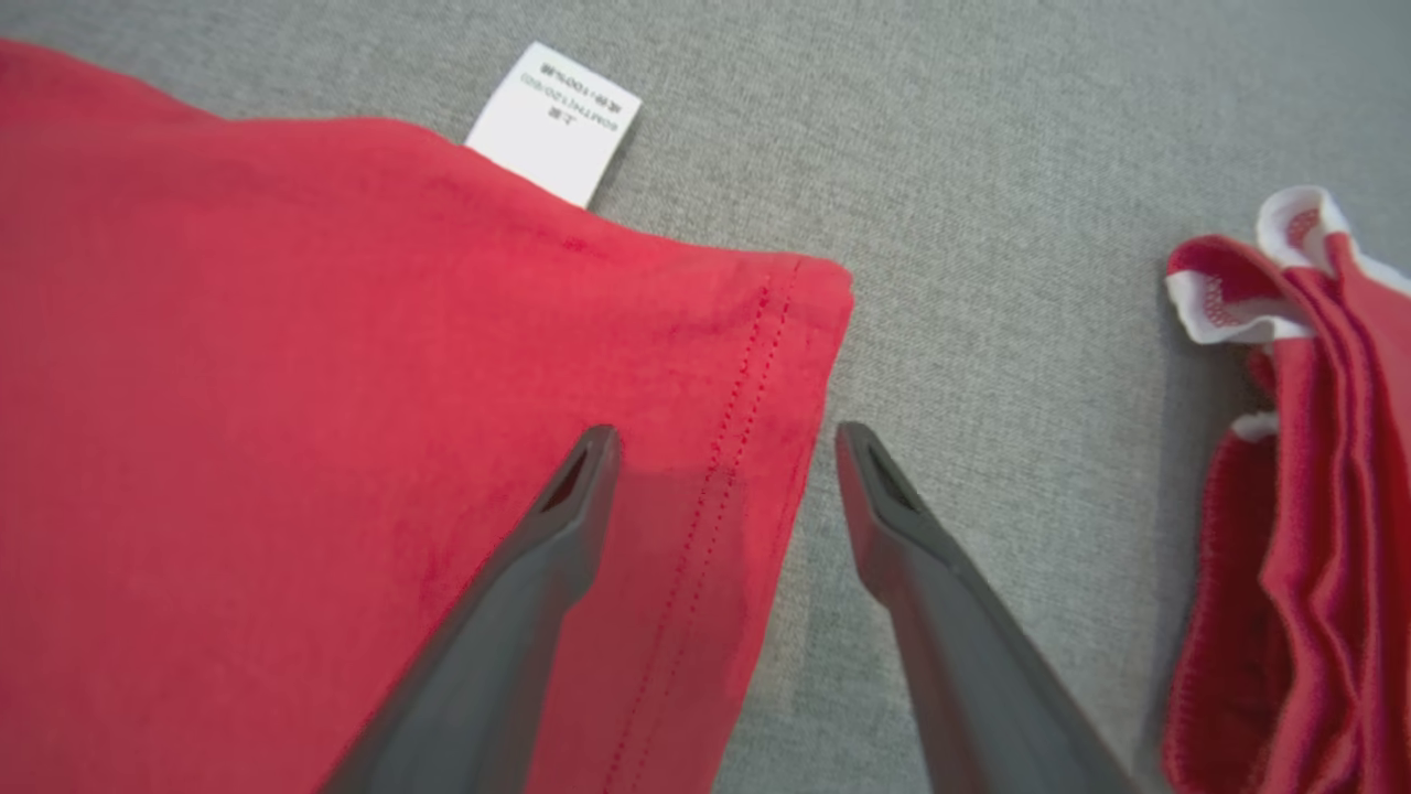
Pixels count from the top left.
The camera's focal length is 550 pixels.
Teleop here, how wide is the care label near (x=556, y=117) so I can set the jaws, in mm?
About 26 millimeters across.
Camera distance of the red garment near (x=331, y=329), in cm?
10.3 centimeters from the camera.
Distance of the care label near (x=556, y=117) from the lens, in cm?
It's roughly 11.4 centimeters from the lens.
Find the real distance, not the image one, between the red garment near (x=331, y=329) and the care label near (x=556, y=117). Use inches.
Approximately 2.4 inches.
